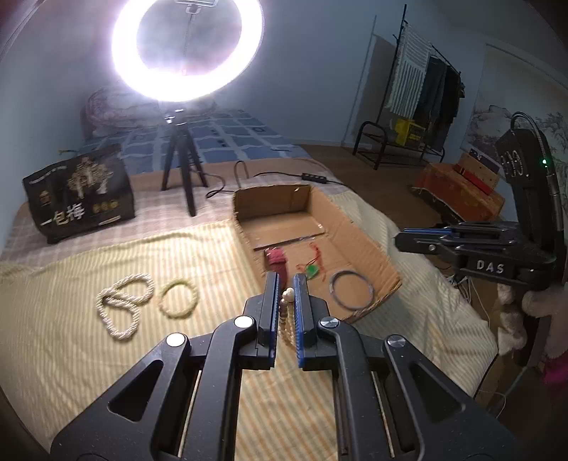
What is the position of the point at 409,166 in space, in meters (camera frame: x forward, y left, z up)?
(2.199, -1.467, 0.668)

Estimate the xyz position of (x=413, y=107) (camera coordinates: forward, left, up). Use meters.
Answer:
(1.702, -1.309, 1.178)

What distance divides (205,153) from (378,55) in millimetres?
2172

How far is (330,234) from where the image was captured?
397 millimetres

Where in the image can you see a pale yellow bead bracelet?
(179, 298)

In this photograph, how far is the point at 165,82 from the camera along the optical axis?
0.270 metres

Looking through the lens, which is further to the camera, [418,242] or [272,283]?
[418,242]

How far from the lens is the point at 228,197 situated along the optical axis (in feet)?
1.523

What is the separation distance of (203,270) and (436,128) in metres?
2.728

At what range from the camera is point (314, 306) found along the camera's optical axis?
0.304 ft

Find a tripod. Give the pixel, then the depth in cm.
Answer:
[184,152], 36.6 cm

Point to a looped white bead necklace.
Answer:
(123, 307)

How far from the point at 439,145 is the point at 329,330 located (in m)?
2.880

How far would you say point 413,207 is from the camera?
4.504 ft

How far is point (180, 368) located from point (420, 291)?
0.403 metres

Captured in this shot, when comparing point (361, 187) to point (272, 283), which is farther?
point (361, 187)

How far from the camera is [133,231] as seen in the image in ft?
1.083

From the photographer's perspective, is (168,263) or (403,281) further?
(403,281)

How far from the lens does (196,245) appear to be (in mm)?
332

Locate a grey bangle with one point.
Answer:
(351, 289)

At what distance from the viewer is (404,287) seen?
33.8cm

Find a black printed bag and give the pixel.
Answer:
(80, 193)

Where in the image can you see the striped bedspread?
(88, 355)
